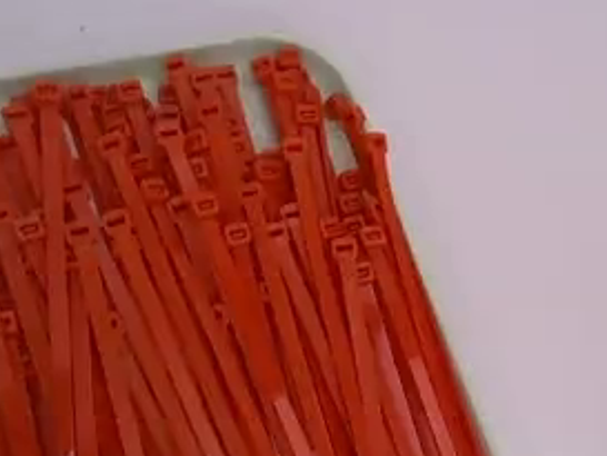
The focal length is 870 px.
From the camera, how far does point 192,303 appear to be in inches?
12.40

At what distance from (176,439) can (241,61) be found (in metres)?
0.154

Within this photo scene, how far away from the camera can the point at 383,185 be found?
34.1cm

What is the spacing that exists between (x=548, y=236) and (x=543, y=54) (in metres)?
0.091

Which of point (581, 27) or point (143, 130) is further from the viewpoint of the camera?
point (581, 27)

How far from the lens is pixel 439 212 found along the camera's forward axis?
1.184ft

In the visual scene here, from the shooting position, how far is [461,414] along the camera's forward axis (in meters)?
0.317

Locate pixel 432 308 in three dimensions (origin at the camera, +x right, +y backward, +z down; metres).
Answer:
(0.049, -0.329, 0.030)

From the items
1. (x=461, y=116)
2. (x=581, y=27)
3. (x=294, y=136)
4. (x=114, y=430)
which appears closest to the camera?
(x=114, y=430)

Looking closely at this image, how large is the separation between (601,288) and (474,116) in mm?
93

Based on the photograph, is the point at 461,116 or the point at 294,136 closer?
the point at 294,136

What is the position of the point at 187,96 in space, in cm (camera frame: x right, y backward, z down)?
(-4.2, -35.1, -4.8)

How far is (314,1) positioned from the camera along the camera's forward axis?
0.393 meters

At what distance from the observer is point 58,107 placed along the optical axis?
339 millimetres

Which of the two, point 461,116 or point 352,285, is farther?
point 461,116

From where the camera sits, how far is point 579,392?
0.337m

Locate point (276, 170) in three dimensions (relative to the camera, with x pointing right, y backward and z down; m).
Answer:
(-0.009, -0.342, -0.021)

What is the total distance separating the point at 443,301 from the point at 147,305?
11.3cm

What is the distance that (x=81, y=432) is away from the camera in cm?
29.1

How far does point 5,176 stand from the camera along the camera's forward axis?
0.332 metres

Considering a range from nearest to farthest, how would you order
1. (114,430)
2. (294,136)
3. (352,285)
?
(114,430), (352,285), (294,136)

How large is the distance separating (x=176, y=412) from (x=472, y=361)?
0.376 feet

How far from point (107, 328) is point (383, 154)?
120 millimetres
